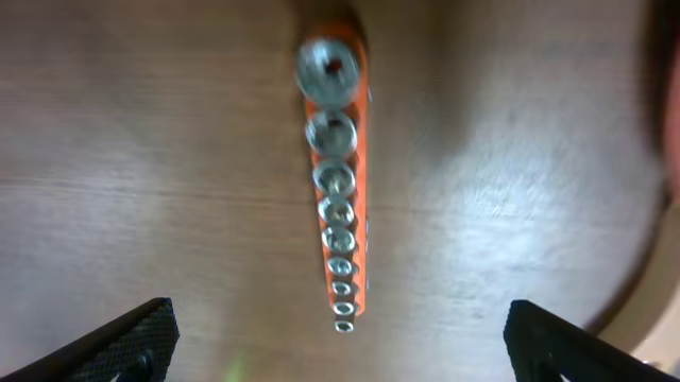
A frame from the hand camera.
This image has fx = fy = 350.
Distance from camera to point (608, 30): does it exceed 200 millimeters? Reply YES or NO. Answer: NO
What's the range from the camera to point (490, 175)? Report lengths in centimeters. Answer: 12 centimeters
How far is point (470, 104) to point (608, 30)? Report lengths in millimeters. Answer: 38 millimeters
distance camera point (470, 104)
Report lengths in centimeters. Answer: 11 centimeters
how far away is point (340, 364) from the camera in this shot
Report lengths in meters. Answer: 0.21 meters
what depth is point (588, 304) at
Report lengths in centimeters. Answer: 15 centimeters
